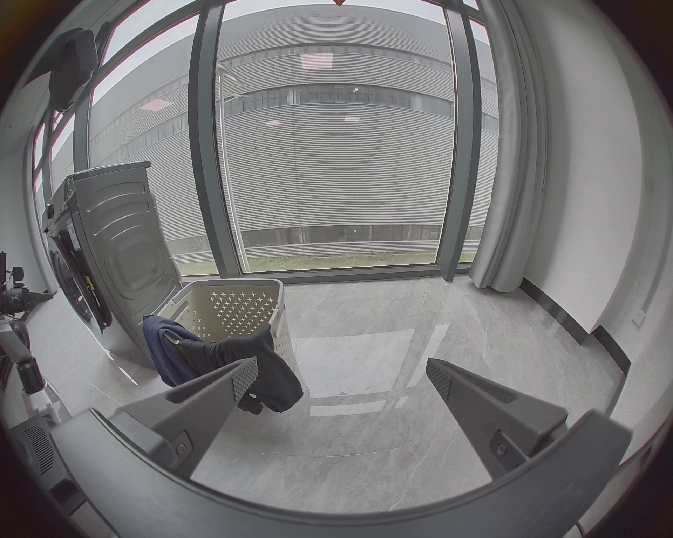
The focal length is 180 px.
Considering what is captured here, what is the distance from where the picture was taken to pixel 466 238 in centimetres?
112.7

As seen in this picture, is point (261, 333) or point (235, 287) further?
point (235, 287)

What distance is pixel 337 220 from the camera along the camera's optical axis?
3.580 feet

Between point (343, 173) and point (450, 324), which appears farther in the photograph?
point (343, 173)

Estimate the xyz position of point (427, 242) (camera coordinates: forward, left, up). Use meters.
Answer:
(1.201, -0.632, 0.187)

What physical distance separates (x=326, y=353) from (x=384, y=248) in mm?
779

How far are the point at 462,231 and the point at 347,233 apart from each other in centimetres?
72.4

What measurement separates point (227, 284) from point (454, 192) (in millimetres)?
1304

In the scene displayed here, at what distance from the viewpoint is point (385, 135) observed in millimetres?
864

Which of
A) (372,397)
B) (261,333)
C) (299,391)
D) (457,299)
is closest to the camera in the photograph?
(261,333)

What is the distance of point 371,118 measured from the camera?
81.5 centimetres

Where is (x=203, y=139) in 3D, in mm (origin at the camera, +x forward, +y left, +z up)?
(685, 689, 666)

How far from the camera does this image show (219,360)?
34.6 cm

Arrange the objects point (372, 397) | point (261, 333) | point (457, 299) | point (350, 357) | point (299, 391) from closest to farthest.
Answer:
1. point (261, 333)
2. point (299, 391)
3. point (372, 397)
4. point (350, 357)
5. point (457, 299)

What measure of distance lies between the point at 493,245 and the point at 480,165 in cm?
52.1

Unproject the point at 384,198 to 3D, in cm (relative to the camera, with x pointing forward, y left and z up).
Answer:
(104.2, -28.4, 42.7)

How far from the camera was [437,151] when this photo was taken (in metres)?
0.91

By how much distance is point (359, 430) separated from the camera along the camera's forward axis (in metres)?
0.44

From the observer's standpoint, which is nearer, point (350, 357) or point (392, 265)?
point (350, 357)

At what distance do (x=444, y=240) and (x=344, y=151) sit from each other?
87.0 centimetres

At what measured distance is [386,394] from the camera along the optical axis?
1.790 feet

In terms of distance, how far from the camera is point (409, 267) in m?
1.25

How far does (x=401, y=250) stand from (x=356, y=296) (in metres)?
0.47
